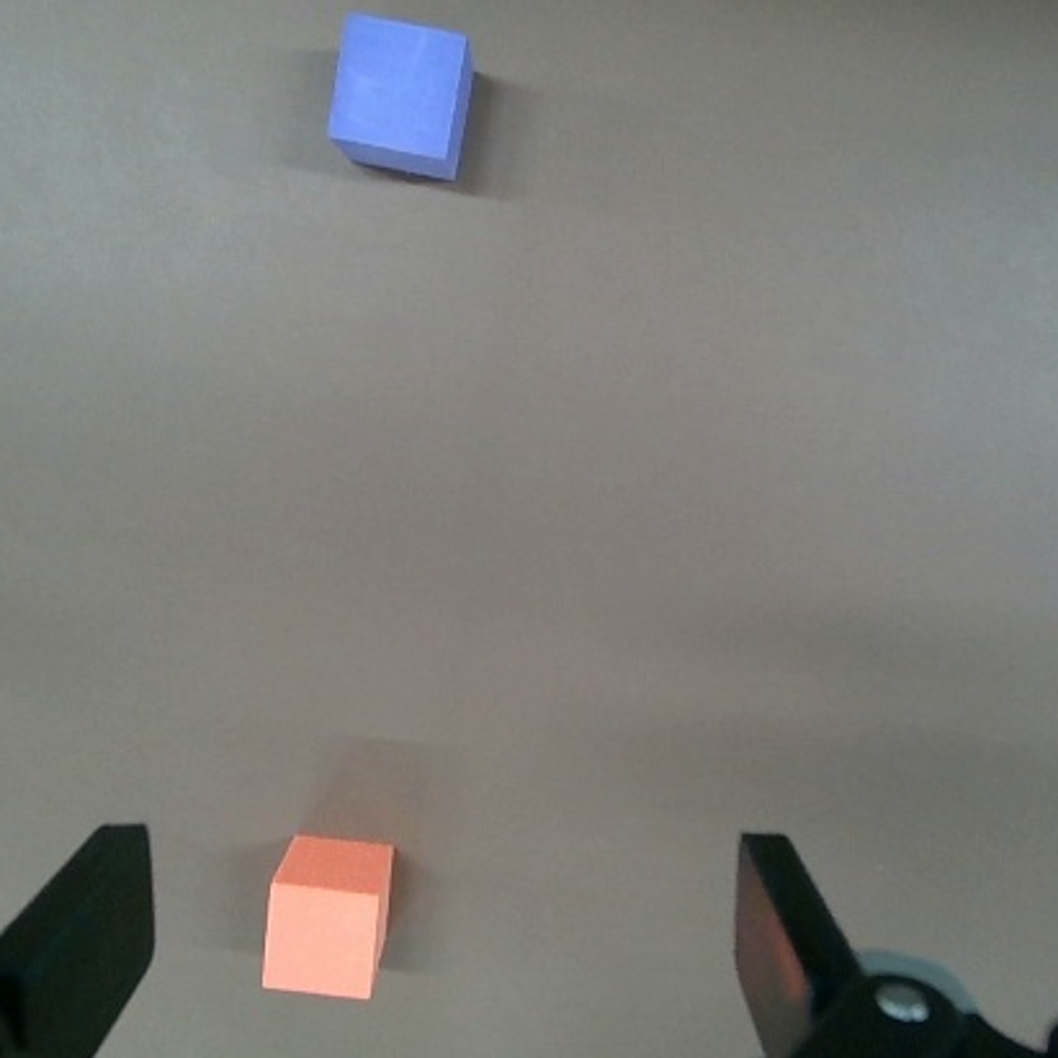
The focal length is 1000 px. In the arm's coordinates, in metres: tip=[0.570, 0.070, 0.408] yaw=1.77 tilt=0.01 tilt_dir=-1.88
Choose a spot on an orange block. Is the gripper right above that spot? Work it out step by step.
Orange block: pixel (333, 884)
Going straight down, the gripper lands at: (501, 513)
Gap right in the image ~ -0.095 m
Gap up in the image ~ -0.201 m
Image right, in the arm's axes = (cos(yaw), sin(yaw)) = (cos(1.77), sin(1.77)) = (-0.198, 0.980)
Image up, in the arm's axes = (-sin(yaw), cos(yaw)) = (-0.980, -0.198)
Move = gap right * image right + gap up * image up = -0.095 * (-0.198, 0.980) + (-0.201) * (-0.980, -0.198) = (0.216, -0.053) m
Goal = tip + move = (0.570, 0.070) + (0.216, -0.053) = (0.786, 0.017) m
Distance to move = sqrt(0.216**2 + (-0.053)**2) = 0.222 m
Lined up (within 0.02 m)? 0.222 >= 0.02, so no
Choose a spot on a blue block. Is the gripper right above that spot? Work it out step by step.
Blue block: pixel (405, 73)
Going straight down, the gripper lands at: (501, 513)
Gap right in the image ~ -0.043 m
Gap up in the image ~ 0.227 m
Image right, in the arm's axes = (cos(yaw), sin(yaw)) = (cos(1.77), sin(1.77)) = (-0.198, 0.980)
Image up, in the arm's axes = (-sin(yaw), cos(yaw)) = (-0.980, -0.198)
Move = gap right * image right + gap up * image up = -0.043 * (-0.198, 0.980) + 0.227 * (-0.980, -0.198) = (-0.214, -0.087) m
Goal = tip + move = (0.570, 0.070) + (-0.214, -0.087) = (0.356, -0.017) m
Distance to move = sqrt((-0.214)**2 + (-0.087)**2) = 0.231 m
Lined up (within 0.02 m)? 0.231 >= 0.02, so no
